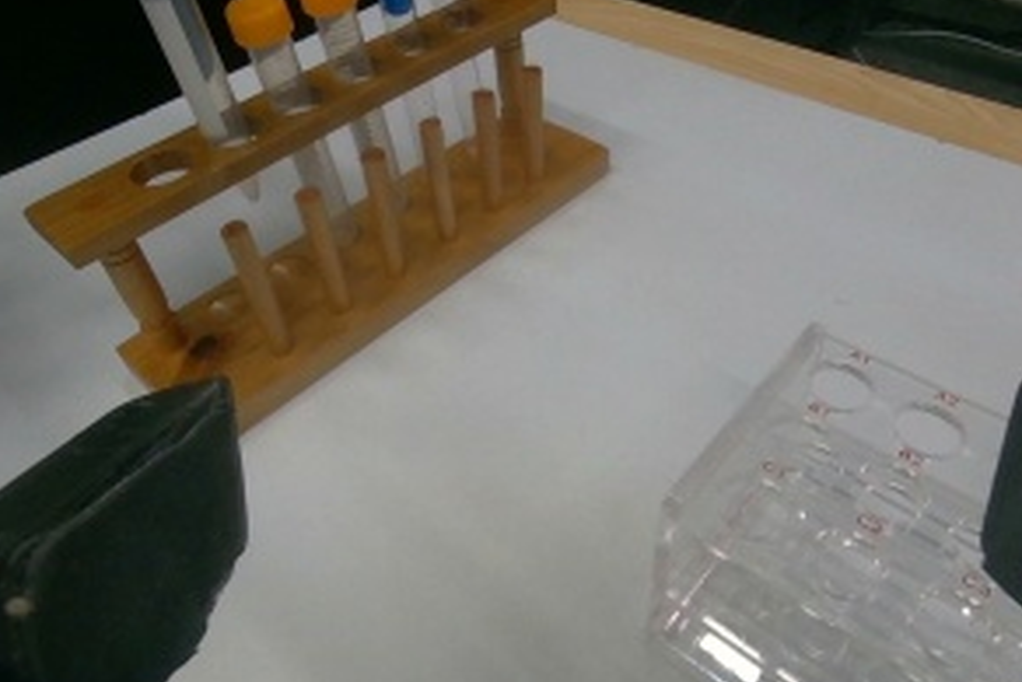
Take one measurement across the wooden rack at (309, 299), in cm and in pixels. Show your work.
Real size ≈ 19.1 cm
Edge pixels: (137, 316), (541, 115)
Apparent size = √((541 − 137)² + (316 − 115)²) = 451 px
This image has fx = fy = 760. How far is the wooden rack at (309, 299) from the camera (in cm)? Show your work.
Distance = focal length × real size ÷ apparent size = 760 × 19.1 ÷ 451 = 32.2 cm
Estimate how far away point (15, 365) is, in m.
0.327
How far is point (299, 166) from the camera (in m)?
0.306
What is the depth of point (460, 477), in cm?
27.5
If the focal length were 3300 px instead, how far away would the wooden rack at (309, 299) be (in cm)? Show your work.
Distance = focal length × real size ÷ apparent size = 3300 × 19.1 ÷ 451 = 139.8 cm
